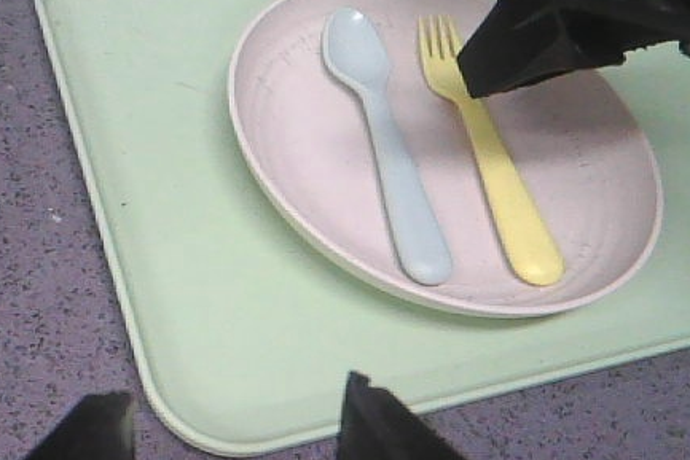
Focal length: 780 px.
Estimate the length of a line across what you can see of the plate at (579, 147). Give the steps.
Physical size ≈ 19.5 cm
Edge pixels: (249, 23), (630, 277)
Apparent size = √((630 - 249)² + (277 - 23)²) = 458 px
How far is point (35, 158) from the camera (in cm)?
32.8
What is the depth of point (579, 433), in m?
0.303
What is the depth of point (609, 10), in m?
0.253
